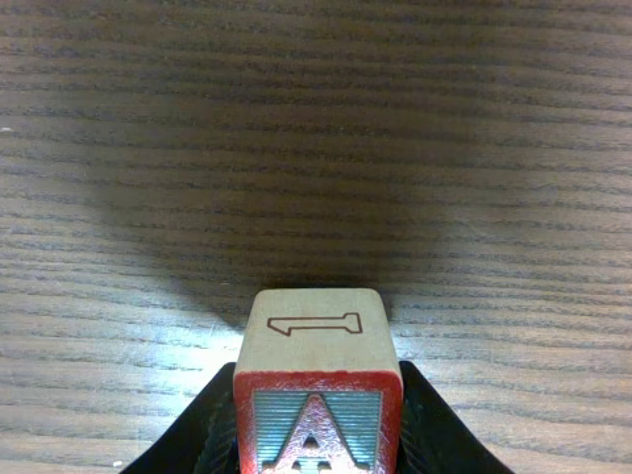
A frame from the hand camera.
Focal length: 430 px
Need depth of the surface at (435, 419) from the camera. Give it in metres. I'd estimate 0.071m.
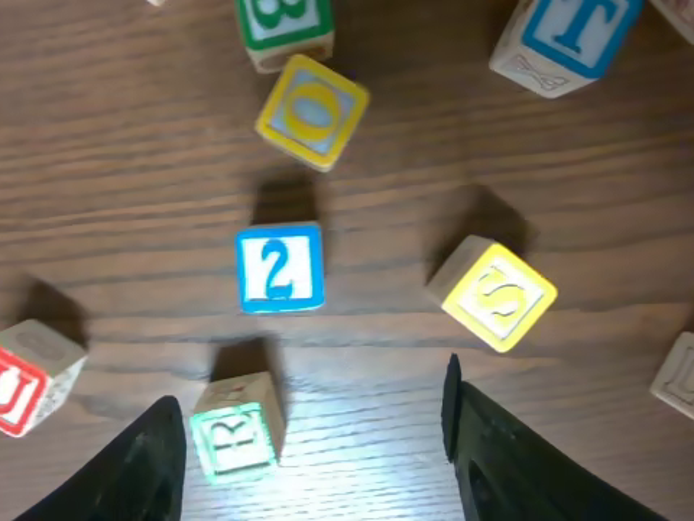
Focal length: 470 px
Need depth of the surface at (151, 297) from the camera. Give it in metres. I'd estimate 0.194m.
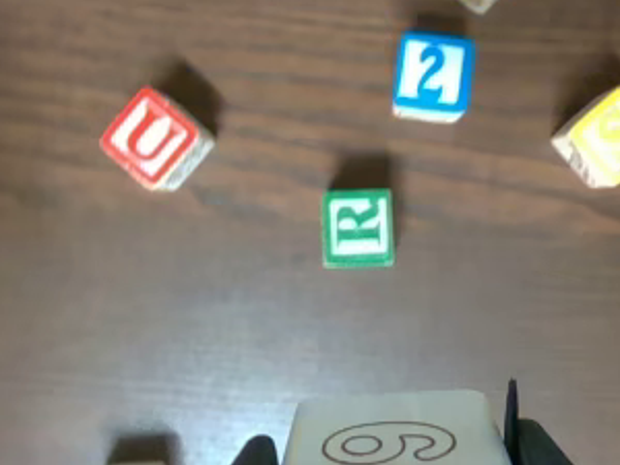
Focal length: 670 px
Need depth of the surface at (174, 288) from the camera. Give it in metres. I'd estimate 0.310m.
